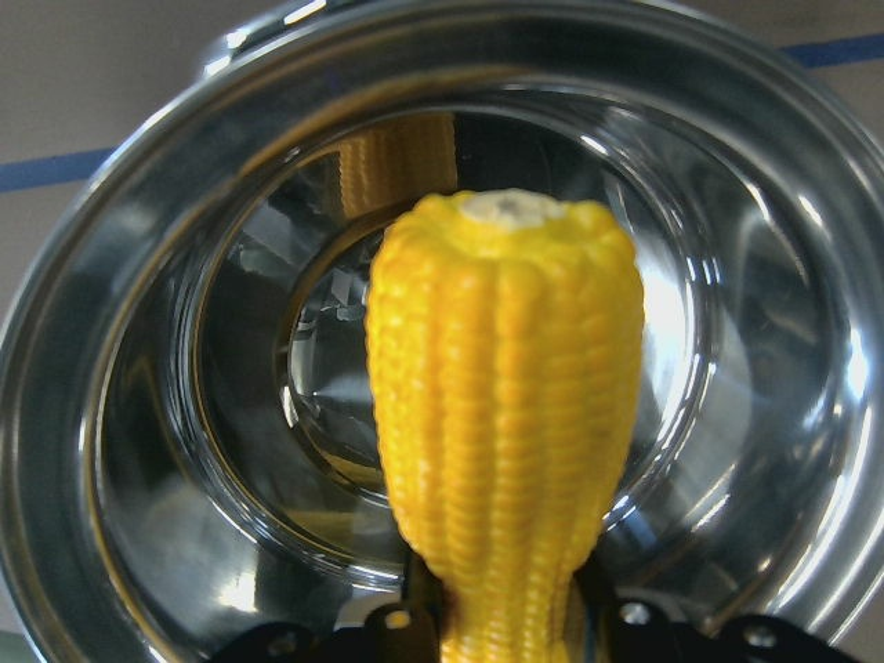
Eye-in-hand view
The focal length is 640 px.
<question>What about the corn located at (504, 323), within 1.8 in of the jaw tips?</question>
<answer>No.</answer>
